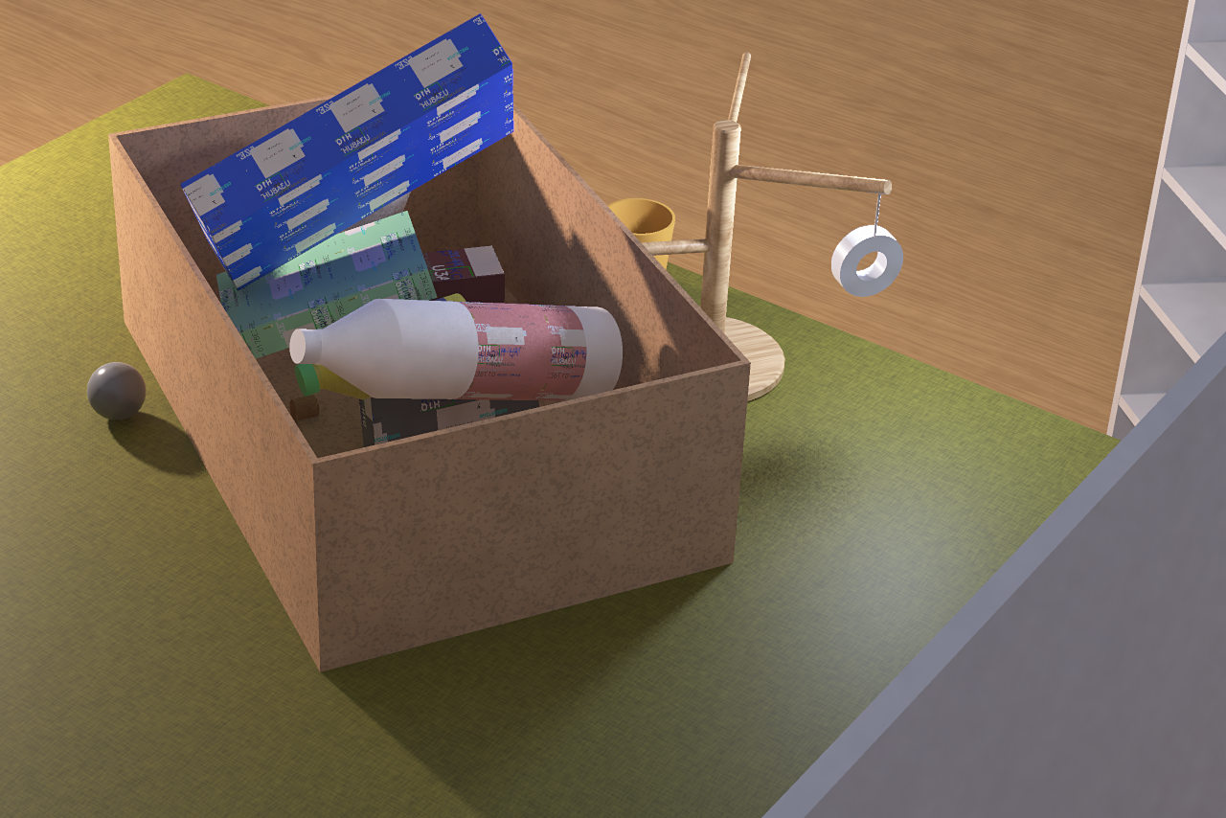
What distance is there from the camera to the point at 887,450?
2.402 metres

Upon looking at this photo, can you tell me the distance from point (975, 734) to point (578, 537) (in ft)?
1.809

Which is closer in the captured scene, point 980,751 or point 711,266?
point 980,751

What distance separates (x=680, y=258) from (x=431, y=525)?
1.956 metres

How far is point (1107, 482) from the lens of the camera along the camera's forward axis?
5.727 feet

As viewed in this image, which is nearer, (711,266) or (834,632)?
(834,632)

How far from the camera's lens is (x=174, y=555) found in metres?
2.220

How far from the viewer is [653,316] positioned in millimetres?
2275

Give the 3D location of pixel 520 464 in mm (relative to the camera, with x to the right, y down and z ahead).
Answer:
(-78, 47, 2067)

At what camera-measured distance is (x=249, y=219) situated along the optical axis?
84.19 inches

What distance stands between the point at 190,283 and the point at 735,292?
65.8cm

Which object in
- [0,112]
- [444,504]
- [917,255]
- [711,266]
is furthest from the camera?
[0,112]

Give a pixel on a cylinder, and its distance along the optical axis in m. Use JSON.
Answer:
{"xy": [304, 407], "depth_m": 2.387}

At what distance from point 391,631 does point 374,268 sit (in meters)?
0.367

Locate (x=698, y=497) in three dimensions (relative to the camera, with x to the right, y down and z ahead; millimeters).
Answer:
(76, 79, 2180)

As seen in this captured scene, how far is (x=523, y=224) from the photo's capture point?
2.532 metres

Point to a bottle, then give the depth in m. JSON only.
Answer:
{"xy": [468, 350], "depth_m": 2.160}

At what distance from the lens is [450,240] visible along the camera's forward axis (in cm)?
265.4

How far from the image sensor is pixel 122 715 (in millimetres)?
2039
